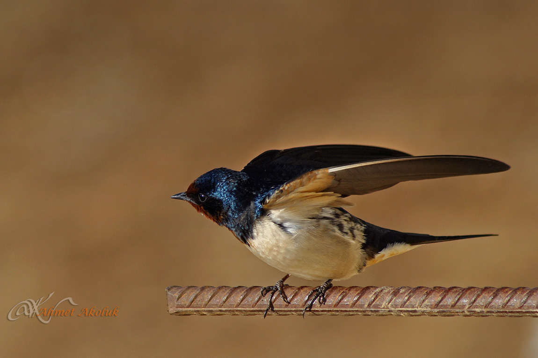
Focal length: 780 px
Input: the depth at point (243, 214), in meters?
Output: 0.351 meters
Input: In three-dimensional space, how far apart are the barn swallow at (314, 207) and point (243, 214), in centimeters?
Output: 3.2 centimeters
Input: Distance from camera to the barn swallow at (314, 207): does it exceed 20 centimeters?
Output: Yes
